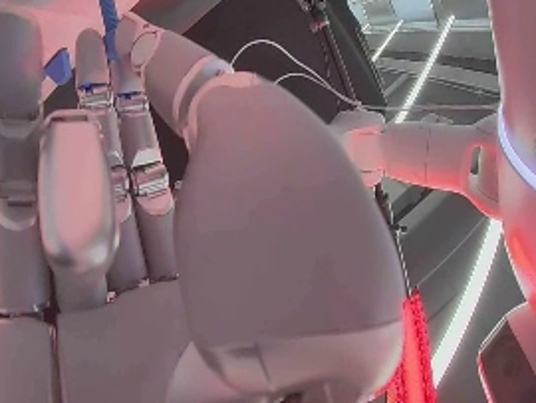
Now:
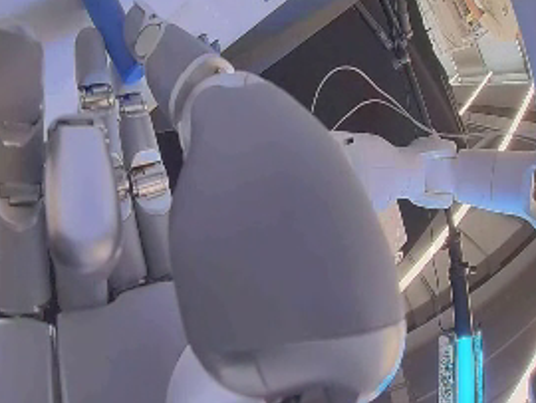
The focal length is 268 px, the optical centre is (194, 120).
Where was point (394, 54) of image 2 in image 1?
[311, 17]
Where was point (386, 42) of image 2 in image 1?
[302, 5]
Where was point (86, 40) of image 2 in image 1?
moved
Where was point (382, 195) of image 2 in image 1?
hidden
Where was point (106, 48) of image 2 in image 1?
moved
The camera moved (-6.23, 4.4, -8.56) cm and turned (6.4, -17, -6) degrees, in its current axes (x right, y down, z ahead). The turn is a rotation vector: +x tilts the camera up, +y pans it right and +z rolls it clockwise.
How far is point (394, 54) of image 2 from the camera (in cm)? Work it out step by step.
In image 1: (311, 17)
Lens distortion: too large to triangulate
Depth by eye ≈ 63.1 cm
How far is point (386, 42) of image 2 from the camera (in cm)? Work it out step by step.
In image 1: (302, 5)
Lens distortion: too large to triangulate
Depth by eye ≈ 63.2 cm
